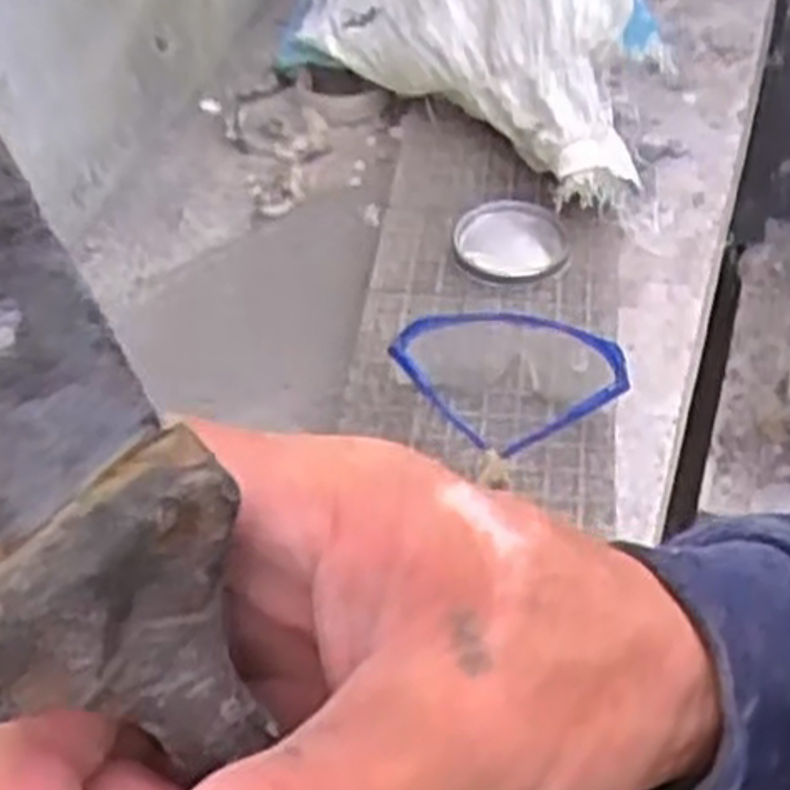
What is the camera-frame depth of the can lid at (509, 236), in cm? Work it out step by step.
Opposite edges: (451, 241), (563, 241)
Physical size parallel to the image plane ~ 8.4 cm
Size in the image = 563 - 451 = 112 px
Focal length ~ 1250 px
Distance from the camera = focal length * physical size / size in the image = 1250 * 8.4 / 112 = 93.8 cm
